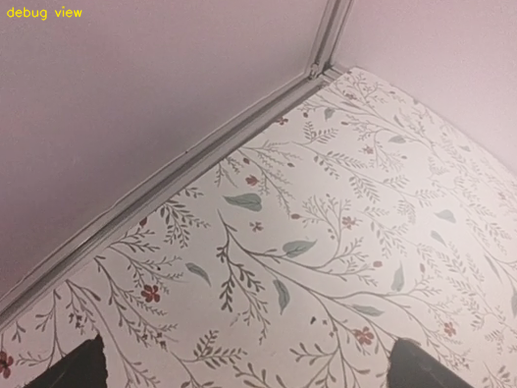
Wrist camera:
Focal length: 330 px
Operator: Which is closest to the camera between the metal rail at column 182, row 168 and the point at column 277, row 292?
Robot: The point at column 277, row 292 is nearer.
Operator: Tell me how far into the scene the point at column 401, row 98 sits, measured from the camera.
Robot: Depth: 47.4 cm.
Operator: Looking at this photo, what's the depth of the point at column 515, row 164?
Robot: Maybe 43.0 cm.
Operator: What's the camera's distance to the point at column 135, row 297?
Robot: Estimated at 21.9 cm.
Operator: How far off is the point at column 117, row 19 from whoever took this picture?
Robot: Depth: 18.9 cm.
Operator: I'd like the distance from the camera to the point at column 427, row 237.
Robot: Maybe 30.9 cm.
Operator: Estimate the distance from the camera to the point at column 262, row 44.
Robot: 36.9 cm, roughly.
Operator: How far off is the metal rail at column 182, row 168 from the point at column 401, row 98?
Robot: Around 35.5 cm, point to point.
